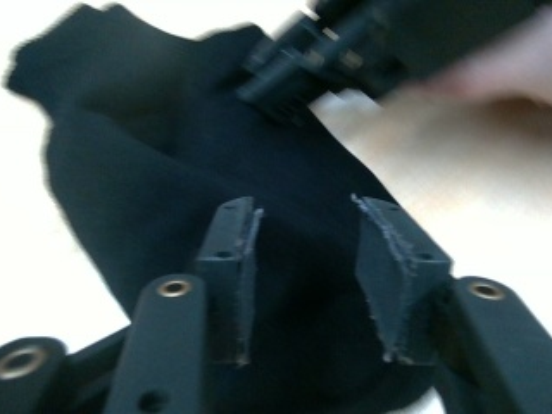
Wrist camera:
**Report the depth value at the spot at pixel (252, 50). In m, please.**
0.200 m

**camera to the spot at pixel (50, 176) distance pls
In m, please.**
0.174 m

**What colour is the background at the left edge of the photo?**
White

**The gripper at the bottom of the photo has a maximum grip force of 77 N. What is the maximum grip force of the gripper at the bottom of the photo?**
Its maximum grip force is 77 N.

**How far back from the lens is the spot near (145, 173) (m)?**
0.156 m

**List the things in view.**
Black cloth, gripper jaws, another gripper, pale surface

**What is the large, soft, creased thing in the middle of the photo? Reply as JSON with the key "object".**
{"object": "cloth"}

